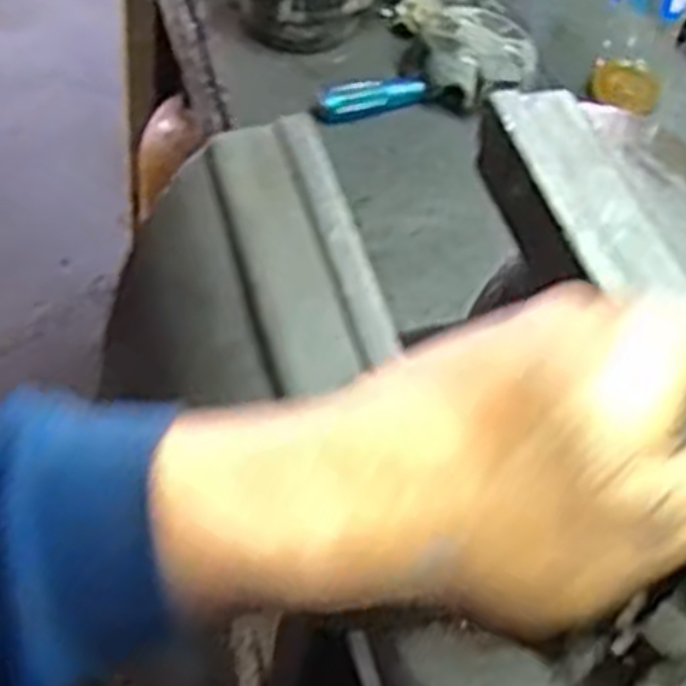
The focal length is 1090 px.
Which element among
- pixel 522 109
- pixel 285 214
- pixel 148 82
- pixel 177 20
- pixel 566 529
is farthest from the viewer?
pixel 148 82

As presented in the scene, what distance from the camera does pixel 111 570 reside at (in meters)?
0.250

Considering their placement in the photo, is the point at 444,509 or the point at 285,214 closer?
the point at 444,509

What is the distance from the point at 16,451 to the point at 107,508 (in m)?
0.027

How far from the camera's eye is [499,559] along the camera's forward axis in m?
0.249

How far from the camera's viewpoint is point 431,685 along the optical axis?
2.057 ft

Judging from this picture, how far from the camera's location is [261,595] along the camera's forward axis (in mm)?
252

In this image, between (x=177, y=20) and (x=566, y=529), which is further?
(x=177, y=20)

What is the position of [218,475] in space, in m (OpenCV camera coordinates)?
(-0.029, 0.030, 0.252)

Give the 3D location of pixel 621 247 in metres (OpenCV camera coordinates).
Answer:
(0.123, -0.042, 0.483)

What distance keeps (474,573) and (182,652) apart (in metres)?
1.267

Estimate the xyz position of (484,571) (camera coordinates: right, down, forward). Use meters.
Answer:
(0.032, 0.051, 0.250)

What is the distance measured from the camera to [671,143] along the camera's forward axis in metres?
0.565

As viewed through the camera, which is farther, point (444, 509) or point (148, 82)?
point (148, 82)

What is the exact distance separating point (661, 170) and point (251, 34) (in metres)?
0.538

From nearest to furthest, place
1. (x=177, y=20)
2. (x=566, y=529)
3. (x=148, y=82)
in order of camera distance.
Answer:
(x=566, y=529) < (x=177, y=20) < (x=148, y=82)

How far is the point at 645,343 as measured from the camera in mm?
271

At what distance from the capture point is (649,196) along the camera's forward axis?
511 mm

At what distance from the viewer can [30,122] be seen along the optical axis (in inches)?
82.09

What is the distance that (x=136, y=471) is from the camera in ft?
0.849

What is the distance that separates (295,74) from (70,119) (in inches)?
49.36

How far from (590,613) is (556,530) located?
0.074 feet

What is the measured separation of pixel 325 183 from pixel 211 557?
0.266 m
